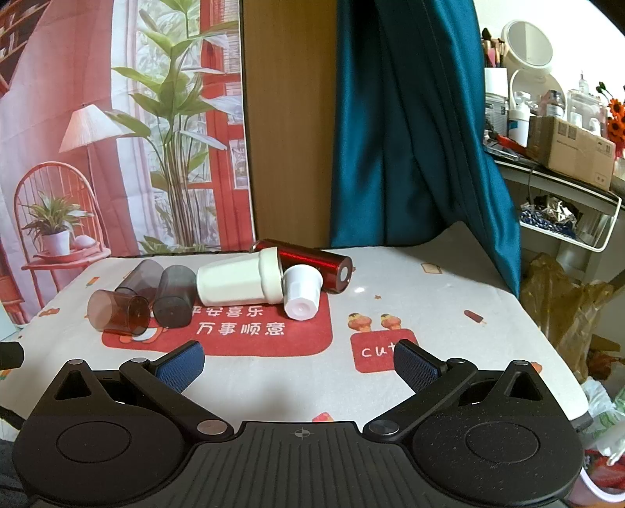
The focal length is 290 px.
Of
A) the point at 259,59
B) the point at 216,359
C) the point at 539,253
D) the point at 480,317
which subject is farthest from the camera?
the point at 539,253

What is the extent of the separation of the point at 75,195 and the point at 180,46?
55.4 centimetres

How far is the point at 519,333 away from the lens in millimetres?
364

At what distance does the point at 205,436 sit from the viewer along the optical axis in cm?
5.4

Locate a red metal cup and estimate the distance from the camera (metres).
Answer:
[313,264], 0.482 metres

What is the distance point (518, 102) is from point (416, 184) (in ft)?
1.522

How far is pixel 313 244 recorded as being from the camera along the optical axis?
2.465ft

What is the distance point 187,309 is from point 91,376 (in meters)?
0.366

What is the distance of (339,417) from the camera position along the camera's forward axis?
287mm

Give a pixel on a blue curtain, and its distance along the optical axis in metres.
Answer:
(410, 137), 0.476 metres

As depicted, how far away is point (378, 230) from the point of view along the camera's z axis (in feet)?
2.146

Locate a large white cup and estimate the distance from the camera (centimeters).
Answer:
(240, 282), 43.5 centimeters

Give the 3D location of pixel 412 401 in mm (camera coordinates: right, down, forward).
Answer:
(28, 33, 66)

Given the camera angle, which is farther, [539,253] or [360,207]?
[539,253]

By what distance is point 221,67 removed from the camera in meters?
0.628

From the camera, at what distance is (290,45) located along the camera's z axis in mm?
528

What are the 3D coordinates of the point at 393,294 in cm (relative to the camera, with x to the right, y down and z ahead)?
(15.9, 3.7, 48.9)

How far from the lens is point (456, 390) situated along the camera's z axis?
0.227 ft

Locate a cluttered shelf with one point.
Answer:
(559,156)

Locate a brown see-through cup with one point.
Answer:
[119,312]

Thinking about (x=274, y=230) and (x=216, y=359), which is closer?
(x=216, y=359)

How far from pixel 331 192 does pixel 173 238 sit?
521 millimetres

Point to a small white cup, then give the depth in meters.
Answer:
(302,292), 0.420 meters
